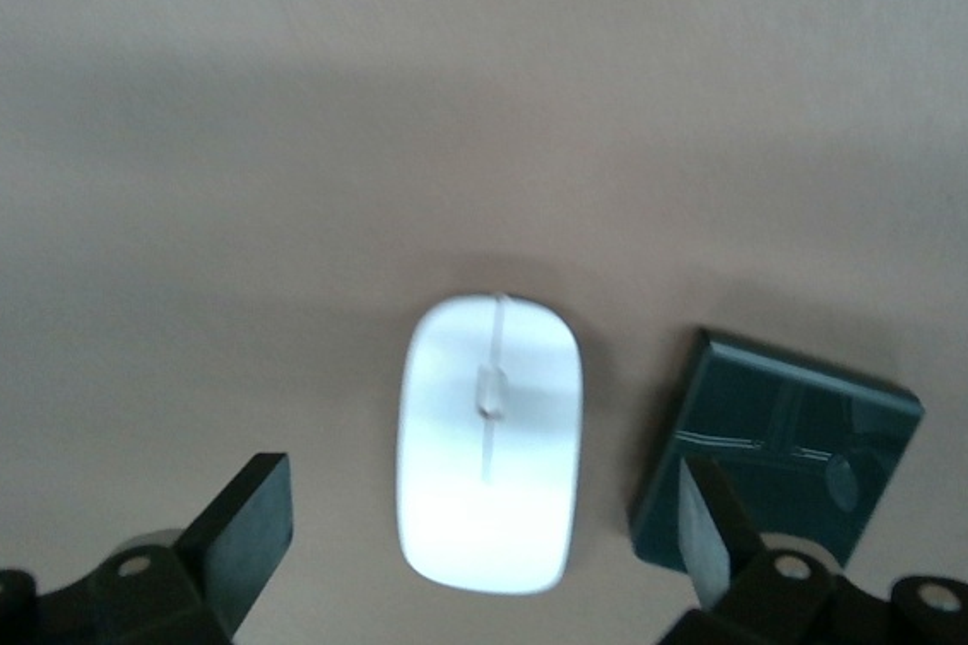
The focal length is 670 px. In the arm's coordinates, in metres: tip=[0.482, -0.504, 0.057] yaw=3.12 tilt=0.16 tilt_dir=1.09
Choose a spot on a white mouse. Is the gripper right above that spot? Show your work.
White mouse: pixel (489, 438)
Spot straight below the gripper: (502, 413)
Gap right in the picture ≈ -0.005 m
Gap up in the picture ≈ -0.009 m
Picture right, in the arm's axes = (cos(yaw), sin(yaw)) = (cos(3.12), sin(3.12)) = (-1.000, 0.022)
Picture up, in the arm's axes = (-sin(yaw), cos(yaw)) = (-0.022, -1.000)
Move = gap right × picture right + gap up × picture up = -0.005 × (-1.000, 0.022) + (-0.009) × (-0.022, -1.000) = (0.005, 0.009) m
Goal = tip + move = (0.482, -0.504) + (0.005, 0.009) = (0.487, -0.495) m
Distance to move = √(0.005² + 0.009²) = 0.010 m
Lined up (within 0.02 m)? 0.010 < 0.02, so yes
